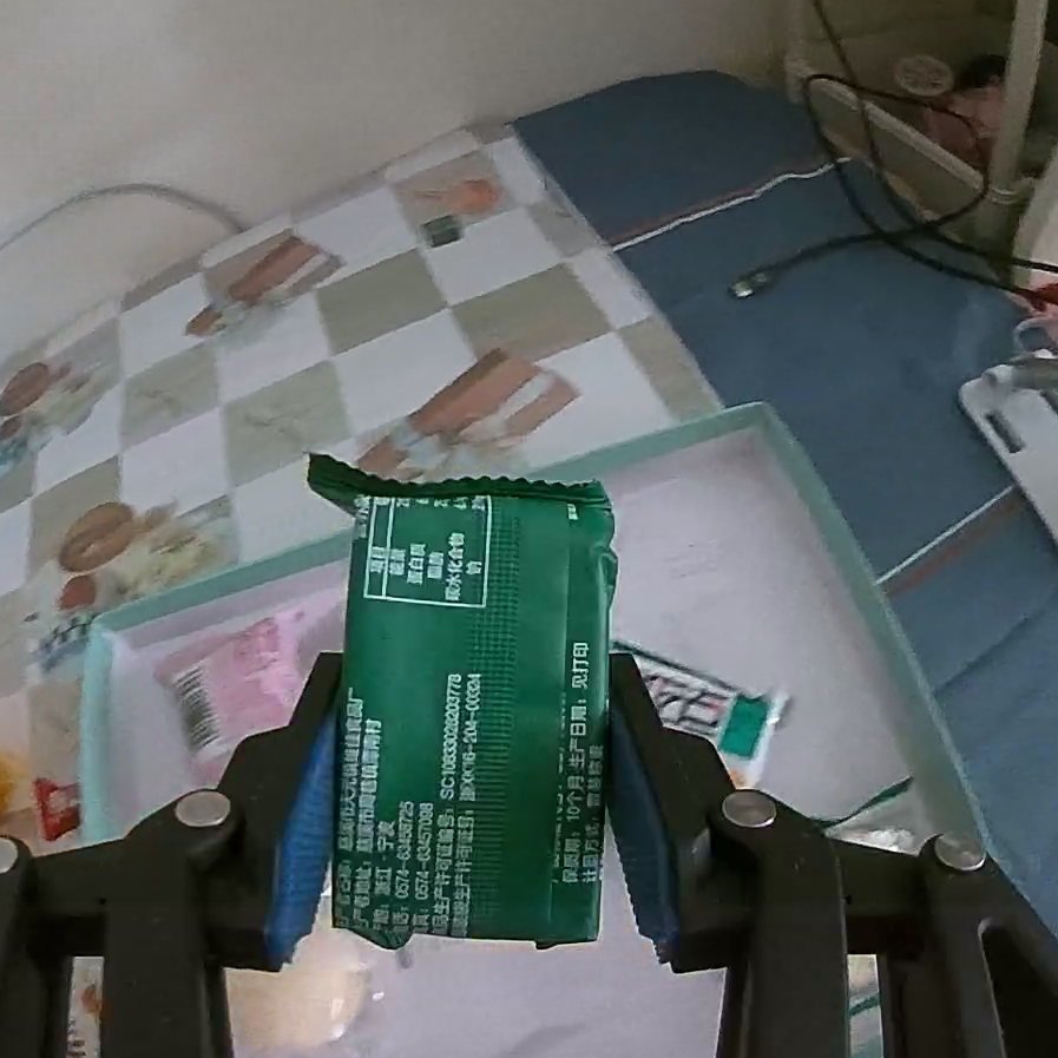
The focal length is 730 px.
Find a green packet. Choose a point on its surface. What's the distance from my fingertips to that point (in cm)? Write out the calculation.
Where the fingertips would meet: pixel (472, 681), depth ≈ 12.9 cm
Green packet: pixel (475, 658), depth ≈ 10.0 cm
Ahead = object depth - fingertip depth = 10.0 - 12.9 = -2.9 cm
Right of the fingertips ≈ 0.0 cm
Down from the fingertips ≈ -1.2 cm
Straight-line distance = sqrt(ahead^2 + right^2 + down^2) = sqrt((-2.9)^2 + 0.0^2 + (-1.2)^2) = 3.1 cm
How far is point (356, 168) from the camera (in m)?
0.467
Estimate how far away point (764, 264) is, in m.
0.341
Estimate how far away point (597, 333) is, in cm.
33.8
